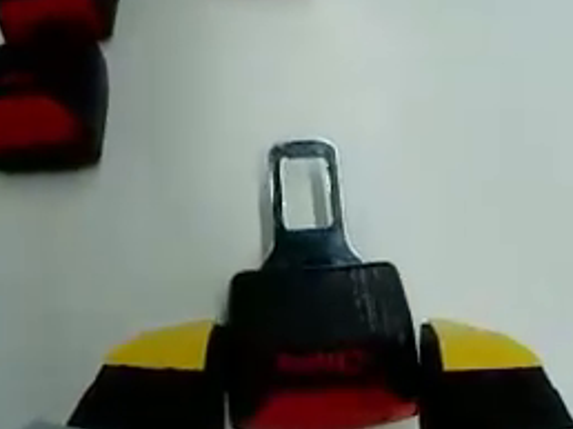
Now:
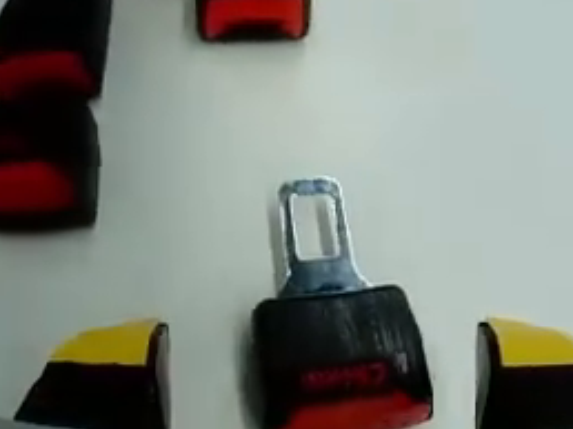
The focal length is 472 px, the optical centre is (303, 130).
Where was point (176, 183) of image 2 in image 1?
[185, 120]
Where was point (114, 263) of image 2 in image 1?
[119, 201]
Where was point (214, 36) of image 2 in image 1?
out of view
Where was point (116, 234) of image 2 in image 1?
[122, 172]
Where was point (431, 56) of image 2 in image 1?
[450, 0]
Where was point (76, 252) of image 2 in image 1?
[81, 191]
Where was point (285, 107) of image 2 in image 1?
[298, 46]
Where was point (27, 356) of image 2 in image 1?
[27, 298]
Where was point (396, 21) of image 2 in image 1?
out of view
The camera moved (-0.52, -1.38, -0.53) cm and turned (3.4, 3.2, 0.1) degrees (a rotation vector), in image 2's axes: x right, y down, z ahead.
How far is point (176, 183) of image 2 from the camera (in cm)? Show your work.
In image 1: (185, 120)
Lens distortion: small
Without the rotation = (185, 120) rotated by (-3.4, -3.2, -0.1) degrees = (156, 148)
Shift in y = 148 - 183 = -35 px
Pixels from centre = 148 - 130 = 18 px
Depth = (focal length · move down - pixels from centre · move ahead) / shift = (472 · (-1.38) - 18 · (-0.53)) / (-35) = (-651.36 - (-9.54)) / (-35) = -641.82 / (-35) = 18.3 cm
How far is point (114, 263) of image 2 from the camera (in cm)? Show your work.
In image 1: (119, 201)
Lens distortion: too large to triangulate
Depth by eye ≈ 15.6 cm
